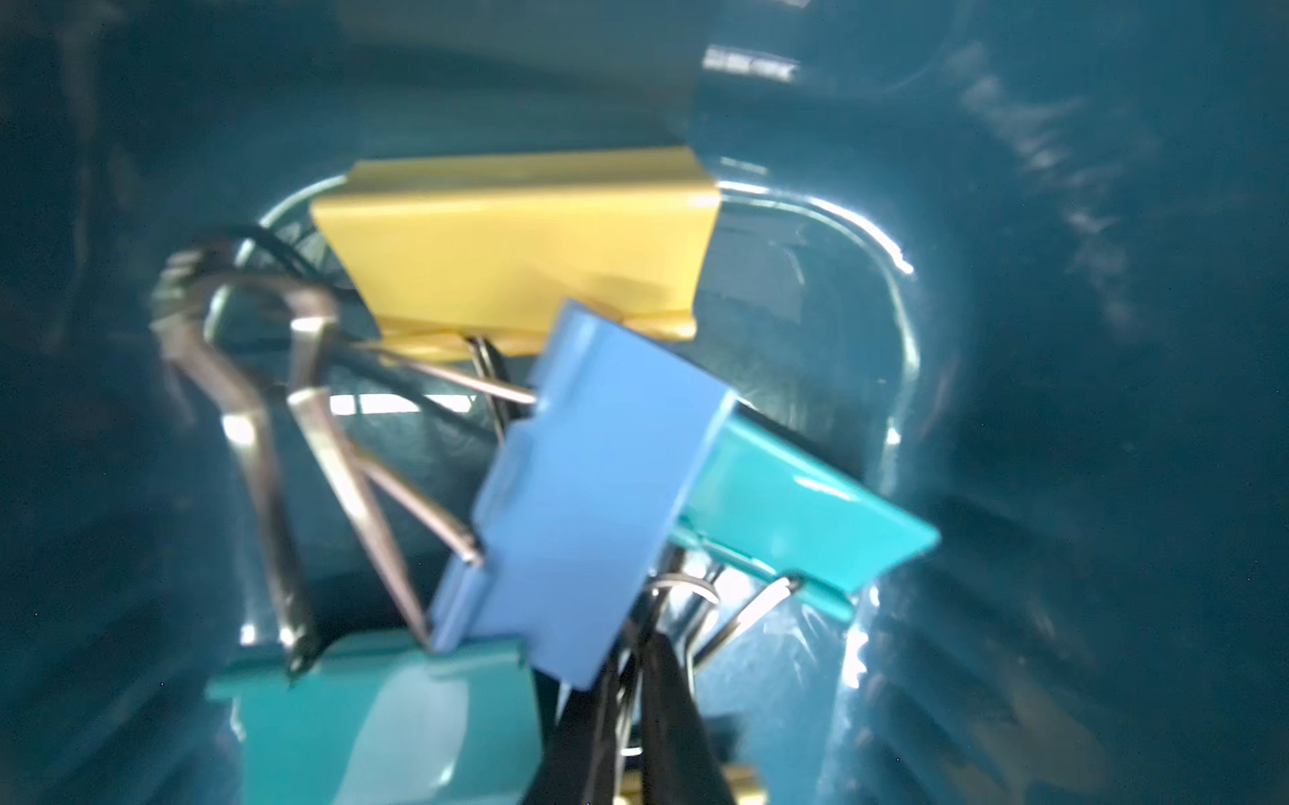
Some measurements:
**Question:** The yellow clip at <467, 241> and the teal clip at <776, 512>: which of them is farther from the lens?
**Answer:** the teal clip

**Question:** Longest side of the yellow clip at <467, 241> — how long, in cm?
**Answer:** 5.6 cm

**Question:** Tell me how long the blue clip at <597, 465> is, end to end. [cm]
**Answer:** 5.3 cm

